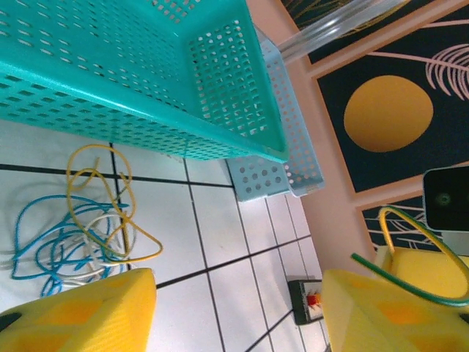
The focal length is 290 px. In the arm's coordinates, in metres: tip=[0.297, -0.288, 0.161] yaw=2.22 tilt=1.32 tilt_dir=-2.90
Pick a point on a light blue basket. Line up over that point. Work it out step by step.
Light blue basket: at (259, 177)
Spot straight below the gripper: (10, 327)
Offset right in the picture ≈ 0.206 m
Offset up in the picture ≈ 0.208 m
Picture right, in the arm's axes = (cos(yaw), sin(yaw)) = (cos(2.22), sin(2.22)) = (-0.605, 0.797)
Picture up, in the arm's axes = (-sin(yaw), cos(yaw)) = (-0.797, -0.605)
Move = offset right × picture right + offset up × picture up = 0.206 × (-0.605, 0.797) + 0.208 × (-0.797, -0.605) = (-0.290, 0.038) m
Goal = tip + move = (0.297, -0.288) + (-0.290, 0.038) = (0.007, -0.250) m
Distance to move = √((-0.290)² + 0.038²) = 0.292 m
Lined up to begin with (within 0.02 m)? 0.292 ≥ 0.02, so no
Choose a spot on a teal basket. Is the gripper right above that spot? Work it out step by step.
Teal basket: at (165, 76)
Spot straight below the gripper: (10, 327)
Offset right in the picture ≈ 0.051 m
Offset up in the picture ≈ 0.286 m
Picture right, in the arm's axes = (cos(yaw), sin(yaw)) = (cos(2.22), sin(2.22)) = (-0.605, 0.797)
Picture up, in the arm's axes = (-sin(yaw), cos(yaw)) = (-0.797, -0.605)
Move = offset right × picture right + offset up × picture up = 0.051 × (-0.605, 0.797) + 0.286 × (-0.797, -0.605) = (-0.259, -0.132) m
Goal = tip + move = (0.297, -0.288) + (-0.259, -0.132) = (0.038, -0.420) m
Distance to move = √((-0.259)² + (-0.132)²) = 0.291 m
Lined up (within 0.02 m)? 0.291 ≥ 0.02, so no
